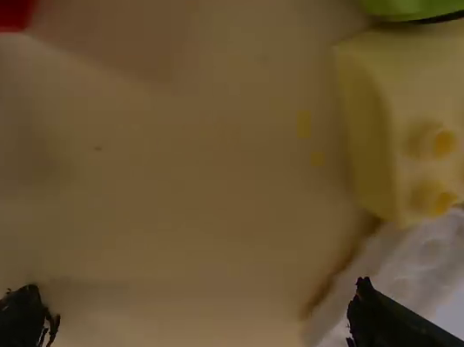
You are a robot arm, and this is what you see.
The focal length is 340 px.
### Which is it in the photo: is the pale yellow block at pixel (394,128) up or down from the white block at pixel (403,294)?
up

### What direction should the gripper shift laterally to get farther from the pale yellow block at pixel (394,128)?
left

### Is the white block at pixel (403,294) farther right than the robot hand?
yes

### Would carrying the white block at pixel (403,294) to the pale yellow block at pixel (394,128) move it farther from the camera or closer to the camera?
closer

